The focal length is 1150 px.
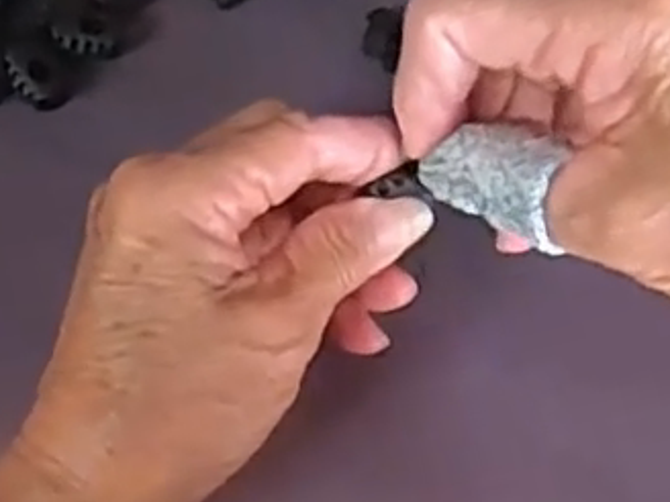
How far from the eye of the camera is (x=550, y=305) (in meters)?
0.332

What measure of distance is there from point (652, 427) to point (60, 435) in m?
0.165

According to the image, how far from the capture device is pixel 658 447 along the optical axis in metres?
0.336

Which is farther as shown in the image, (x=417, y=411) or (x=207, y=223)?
(x=417, y=411)

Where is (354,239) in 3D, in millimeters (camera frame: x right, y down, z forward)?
(4, -3, 295)

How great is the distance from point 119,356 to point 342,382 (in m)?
0.081

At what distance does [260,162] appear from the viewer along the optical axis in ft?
0.918

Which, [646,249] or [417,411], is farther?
[417,411]

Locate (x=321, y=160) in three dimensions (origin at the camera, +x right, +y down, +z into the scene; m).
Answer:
(-0.004, -0.023, 0.294)

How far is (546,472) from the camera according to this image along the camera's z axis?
1.098 feet

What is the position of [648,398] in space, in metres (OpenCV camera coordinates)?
(0.082, 0.040, 0.336)

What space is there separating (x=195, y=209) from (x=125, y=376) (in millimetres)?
42

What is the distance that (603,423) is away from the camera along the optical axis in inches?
13.19

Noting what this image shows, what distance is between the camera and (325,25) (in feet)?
1.218

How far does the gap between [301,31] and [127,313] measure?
141 millimetres

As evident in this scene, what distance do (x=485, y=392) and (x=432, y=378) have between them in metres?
0.015

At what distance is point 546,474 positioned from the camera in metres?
0.334

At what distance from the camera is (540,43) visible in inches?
10.37

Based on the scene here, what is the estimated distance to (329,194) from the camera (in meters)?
0.316

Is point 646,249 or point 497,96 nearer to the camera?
point 646,249
